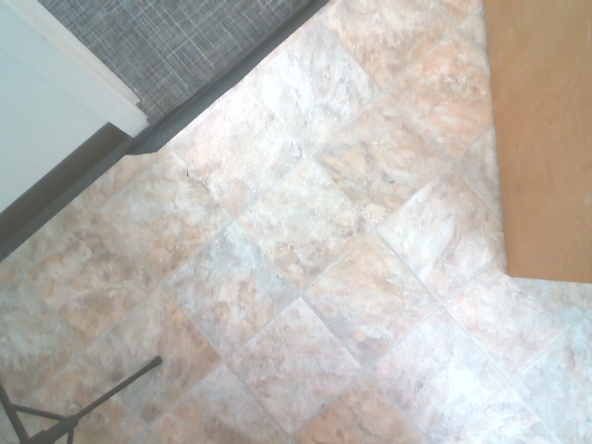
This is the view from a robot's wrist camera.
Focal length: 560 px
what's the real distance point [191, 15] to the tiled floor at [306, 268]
21.7 inches
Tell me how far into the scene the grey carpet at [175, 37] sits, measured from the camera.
44.1 inches
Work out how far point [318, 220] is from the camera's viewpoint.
43.6 inches
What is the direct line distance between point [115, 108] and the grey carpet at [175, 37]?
9.0 inches
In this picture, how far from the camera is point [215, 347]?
43.2 inches
